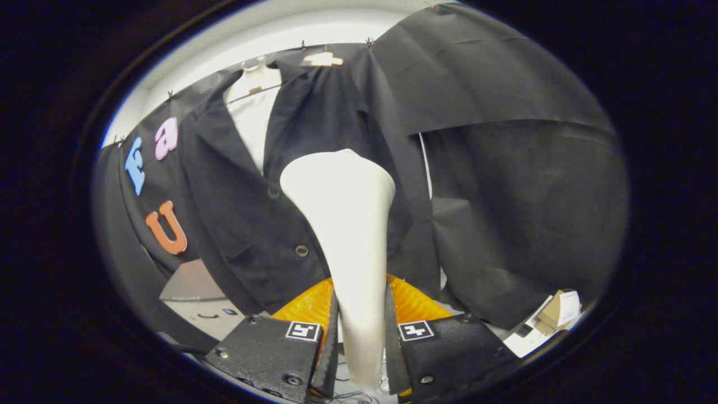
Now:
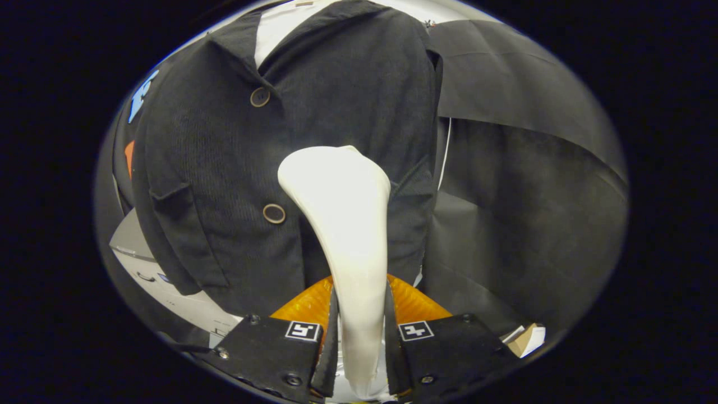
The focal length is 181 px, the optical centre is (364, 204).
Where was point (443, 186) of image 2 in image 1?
[434, 193]
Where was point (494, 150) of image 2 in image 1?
[462, 149]
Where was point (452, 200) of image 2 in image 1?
[446, 202]
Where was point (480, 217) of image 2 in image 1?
[474, 209]
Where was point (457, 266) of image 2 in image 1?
[472, 256]
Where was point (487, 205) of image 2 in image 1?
[475, 196]
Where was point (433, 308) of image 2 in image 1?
on the gripper
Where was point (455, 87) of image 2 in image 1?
[411, 105]
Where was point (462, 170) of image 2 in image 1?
[444, 175]
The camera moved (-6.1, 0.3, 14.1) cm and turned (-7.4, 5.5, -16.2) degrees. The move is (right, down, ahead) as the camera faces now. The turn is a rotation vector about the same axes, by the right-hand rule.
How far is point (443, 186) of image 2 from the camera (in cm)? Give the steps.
In image 1: (434, 193)
Lens distortion: small
Without the rotation = (434, 193) rotated by (7.4, -5.5, 16.2) degrees = (419, 188)
Disparity in x = 419 - 443 = -24 px
Pixels from centre = 419 - 364 = 55 px
Depth = (focal length · move right - pixels from centre · move ahead) / disparity = (181 · (-6.1) - 55 · 14.1) / (-24) = (-1104.1 - 775.5) / (-24) = -1879.6 / (-24) = 78.3 cm
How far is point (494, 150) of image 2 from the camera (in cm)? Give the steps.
In image 1: (462, 149)
Lens distortion: too large to triangulate
Depth by eye ≈ 49.9 cm
